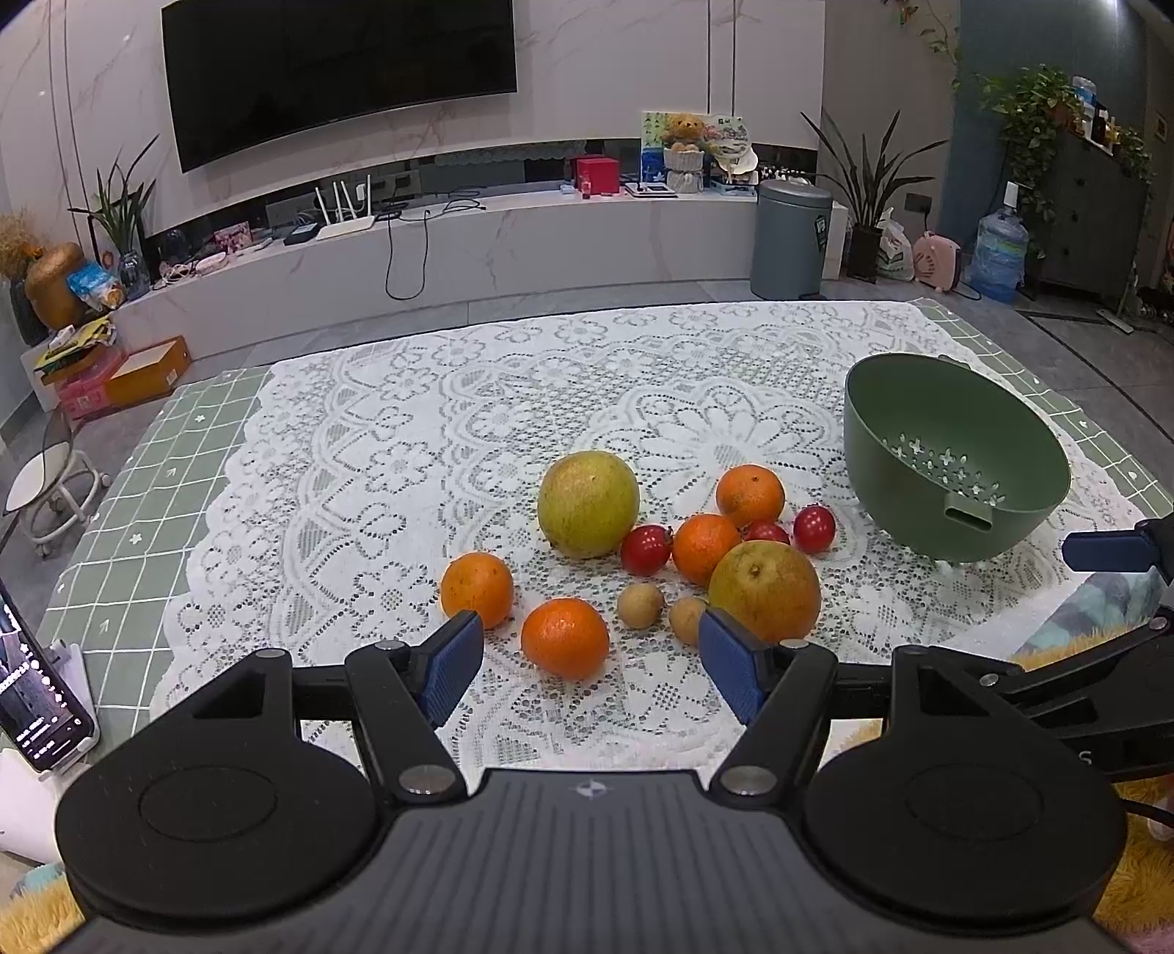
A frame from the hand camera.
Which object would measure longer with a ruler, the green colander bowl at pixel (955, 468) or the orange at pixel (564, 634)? The green colander bowl.
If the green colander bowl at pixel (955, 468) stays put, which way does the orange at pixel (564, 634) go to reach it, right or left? Right.
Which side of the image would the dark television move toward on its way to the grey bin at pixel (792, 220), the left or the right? Right.
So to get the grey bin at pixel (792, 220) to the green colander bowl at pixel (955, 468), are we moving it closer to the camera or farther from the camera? Closer.
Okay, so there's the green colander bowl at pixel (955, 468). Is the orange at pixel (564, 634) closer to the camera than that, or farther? Closer.
